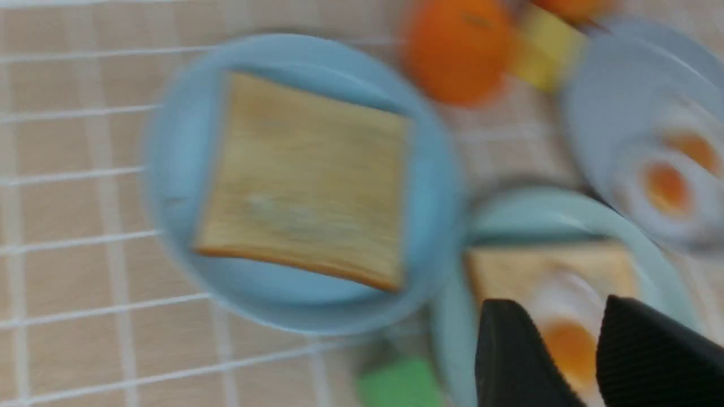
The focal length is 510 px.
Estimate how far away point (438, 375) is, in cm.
29.5
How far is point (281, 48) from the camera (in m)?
0.334
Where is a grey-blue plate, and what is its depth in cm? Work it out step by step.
Location: (295, 300)
Endpoints: (152, 121), (459, 249)
Size in pixels = √((459 - 152)² + (249 - 121)²) = 333 px
Physical size ≈ 19.8 cm
Depth = focal length × physical size / size in pixels = 510 × 19.8 / 333 = 30.3 cm
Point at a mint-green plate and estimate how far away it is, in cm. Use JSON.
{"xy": [534, 212], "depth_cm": 35.1}
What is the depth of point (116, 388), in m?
0.260
